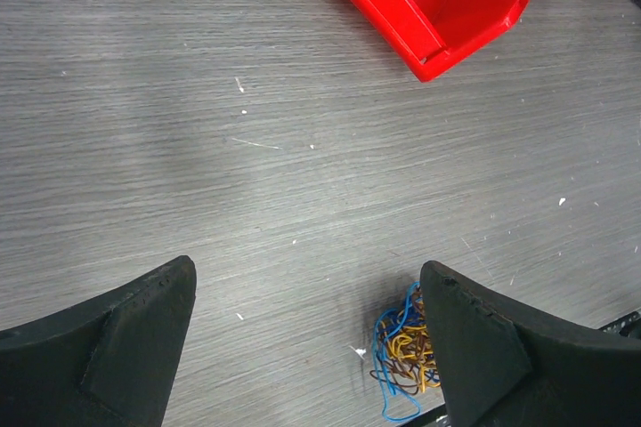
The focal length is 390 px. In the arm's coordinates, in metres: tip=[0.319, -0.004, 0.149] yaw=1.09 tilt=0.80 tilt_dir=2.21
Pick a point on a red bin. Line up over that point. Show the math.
Red bin: at (434, 30)
Spot straight below the gripper: (231, 210)
Gap right in the image ≈ 0.131 m
Gap up in the image ≈ 0.123 m
Image right, in the arm's axes = (cos(yaw), sin(yaw)) = (cos(1.09), sin(1.09)) = (0.462, 0.887)
Image up, in the arm's axes = (-sin(yaw), cos(yaw)) = (-0.887, 0.462)
Move = gap right * image right + gap up * image up = 0.131 * (0.462, 0.887) + 0.123 * (-0.887, 0.462) = (-0.049, 0.173) m
Goal = tip + move = (0.319, -0.004) + (-0.049, 0.173) = (0.270, 0.169) m
Distance to move = sqrt((-0.049)^2 + 0.173^2) = 0.180 m
Lined up before the move (within 0.02 m)? 0.180 >= 0.02, so no
